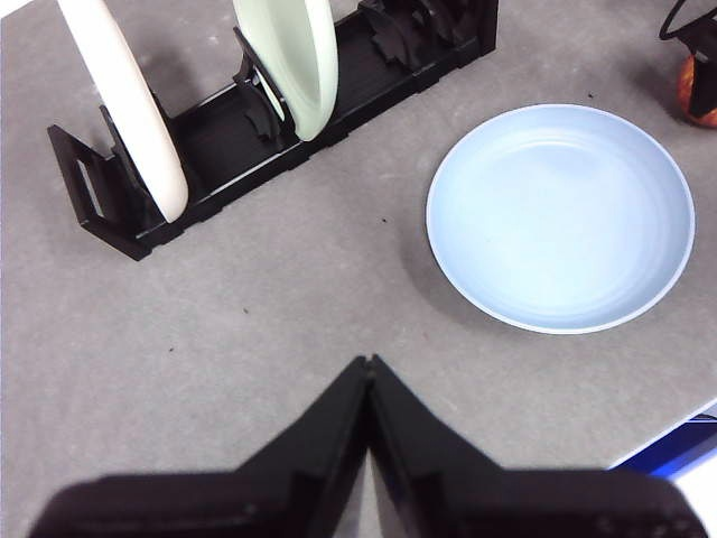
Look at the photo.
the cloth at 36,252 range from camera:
No cloth visible
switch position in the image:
No switch in this image
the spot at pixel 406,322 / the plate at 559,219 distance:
15.3 cm
